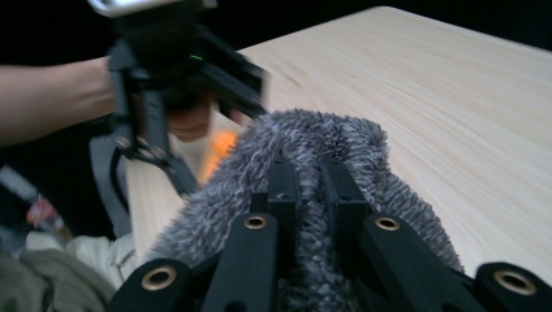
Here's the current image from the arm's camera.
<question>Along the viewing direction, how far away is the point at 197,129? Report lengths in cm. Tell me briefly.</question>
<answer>The depth of the point at 197,129 is 23.8 centimeters.</answer>
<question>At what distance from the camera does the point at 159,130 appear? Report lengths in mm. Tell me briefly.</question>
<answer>The point at 159,130 is at a depth of 174 millimeters.</answer>
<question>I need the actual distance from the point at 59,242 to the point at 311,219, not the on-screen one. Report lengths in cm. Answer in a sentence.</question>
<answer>A straight line from the point at 59,242 to the point at 311,219 would be 42.0 centimeters long.</answer>
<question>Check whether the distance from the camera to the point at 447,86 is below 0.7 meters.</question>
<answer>Yes</answer>
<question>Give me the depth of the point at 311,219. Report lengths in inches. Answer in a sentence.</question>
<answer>The point at 311,219 appears at a camera distance of 3.3 inches.</answer>
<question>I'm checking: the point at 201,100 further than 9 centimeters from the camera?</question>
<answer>Yes</answer>
